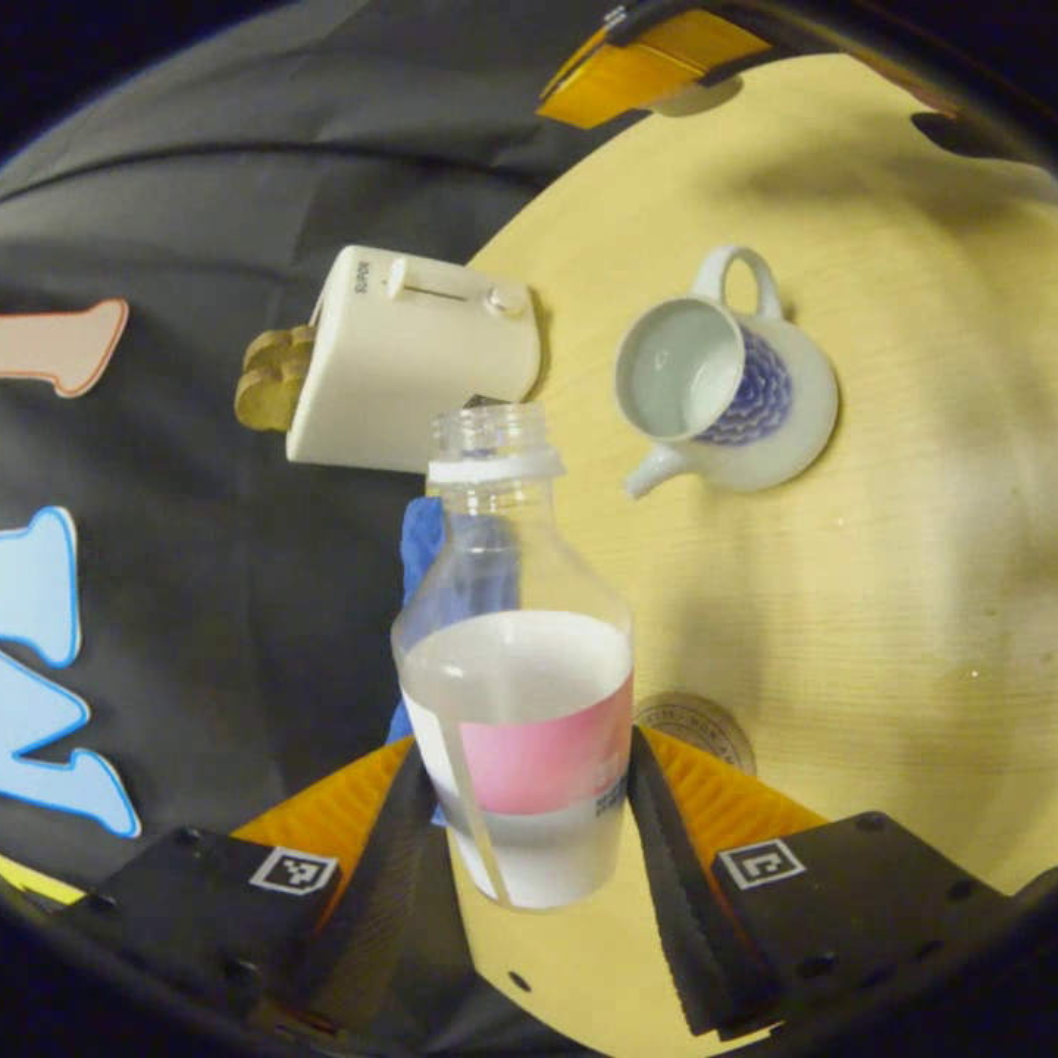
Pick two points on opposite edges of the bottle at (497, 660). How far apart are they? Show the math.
True span ≈ 5.2 cm
Endpoints: (399, 682), (631, 632)
Apparent span = √((631 - 399)² + (682 - 632)²) = 237 px
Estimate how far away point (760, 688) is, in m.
0.203
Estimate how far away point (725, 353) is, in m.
0.167
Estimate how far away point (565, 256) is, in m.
0.355
